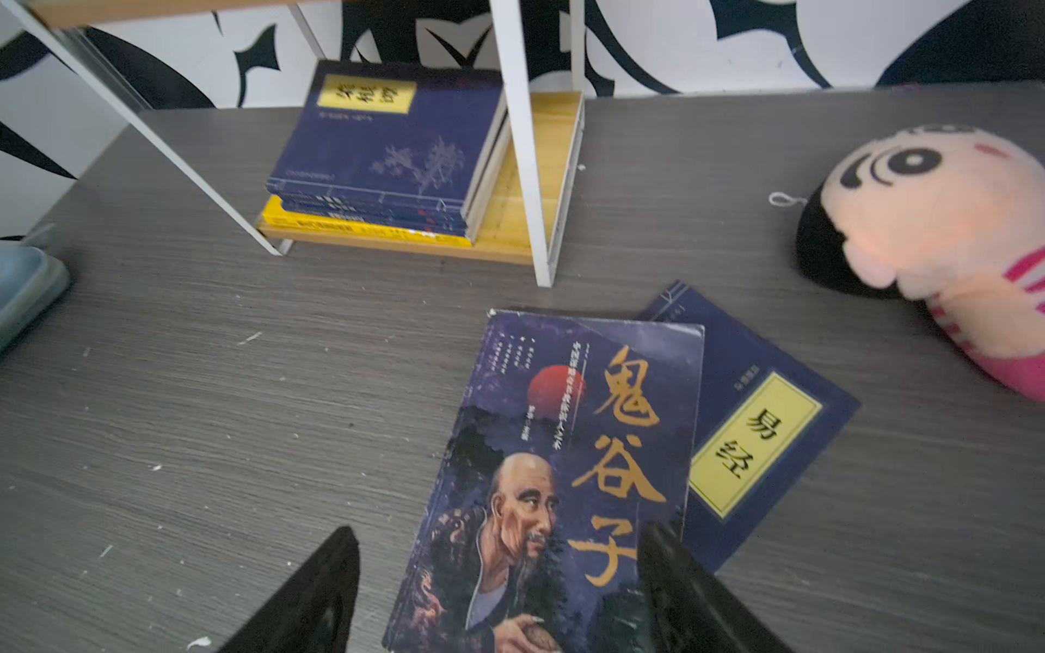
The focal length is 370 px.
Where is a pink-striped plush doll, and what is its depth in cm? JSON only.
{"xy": [932, 226], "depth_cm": 20.3}
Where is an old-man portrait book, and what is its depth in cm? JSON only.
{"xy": [543, 452], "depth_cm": 23.0}
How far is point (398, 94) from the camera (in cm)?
32.1
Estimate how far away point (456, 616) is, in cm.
20.4
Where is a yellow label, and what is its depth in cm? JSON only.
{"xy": [758, 430], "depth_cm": 22.4}
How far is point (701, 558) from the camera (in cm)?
7.4
